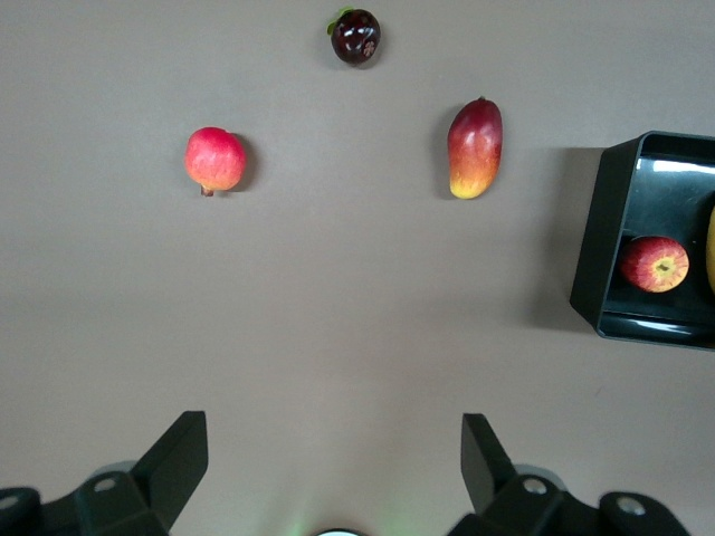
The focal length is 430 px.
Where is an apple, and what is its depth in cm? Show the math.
Position in the image: (656, 265)
Endpoints: (654, 237), (654, 293)
Span in the image = 293 − 237 = 56 px
True span ≈ 7.1 cm
Distance from the camera = focal length × true span ÷ span in the image = 430 × 7.1 ÷ 56 = 54.5 cm
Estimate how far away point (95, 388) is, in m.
0.679
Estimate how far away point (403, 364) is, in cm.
64.5
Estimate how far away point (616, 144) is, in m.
0.538
